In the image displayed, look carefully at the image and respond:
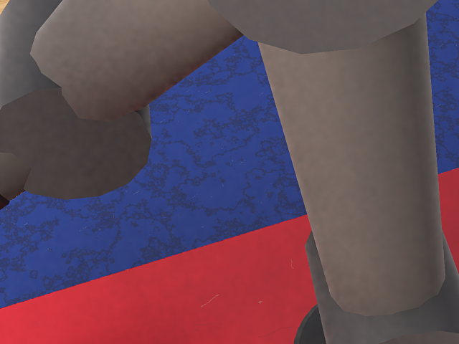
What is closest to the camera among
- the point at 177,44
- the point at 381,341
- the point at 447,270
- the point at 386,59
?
the point at 386,59

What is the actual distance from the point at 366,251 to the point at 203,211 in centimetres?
141.1

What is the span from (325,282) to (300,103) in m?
0.198

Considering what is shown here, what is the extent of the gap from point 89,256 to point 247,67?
0.704 meters

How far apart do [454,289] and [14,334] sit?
351 mm

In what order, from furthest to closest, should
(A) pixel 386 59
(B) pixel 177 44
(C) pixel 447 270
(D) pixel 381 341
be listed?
(C) pixel 447 270
(D) pixel 381 341
(B) pixel 177 44
(A) pixel 386 59

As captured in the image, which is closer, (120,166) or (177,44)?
(177,44)

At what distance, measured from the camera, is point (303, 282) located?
26.18 inches

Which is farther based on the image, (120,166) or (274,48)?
(120,166)

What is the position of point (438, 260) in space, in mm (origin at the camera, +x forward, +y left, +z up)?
(460, -120, -51)

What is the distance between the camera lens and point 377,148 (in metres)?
0.357

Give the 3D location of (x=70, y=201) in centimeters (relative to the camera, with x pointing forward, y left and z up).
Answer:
(185.7, 36.8, -6.9)

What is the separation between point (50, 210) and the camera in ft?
6.043

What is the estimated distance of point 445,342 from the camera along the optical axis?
0.469m

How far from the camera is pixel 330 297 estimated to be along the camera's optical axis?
50.4cm

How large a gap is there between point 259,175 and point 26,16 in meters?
1.428

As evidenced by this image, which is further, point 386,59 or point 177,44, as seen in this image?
point 177,44

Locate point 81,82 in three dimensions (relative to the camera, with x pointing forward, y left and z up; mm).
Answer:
(412, 76, 46)

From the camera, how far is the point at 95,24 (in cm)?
37.5

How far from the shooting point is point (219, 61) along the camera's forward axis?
216.0cm

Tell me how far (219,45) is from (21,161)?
164 mm

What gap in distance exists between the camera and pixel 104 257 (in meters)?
1.749

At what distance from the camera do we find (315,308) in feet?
1.996
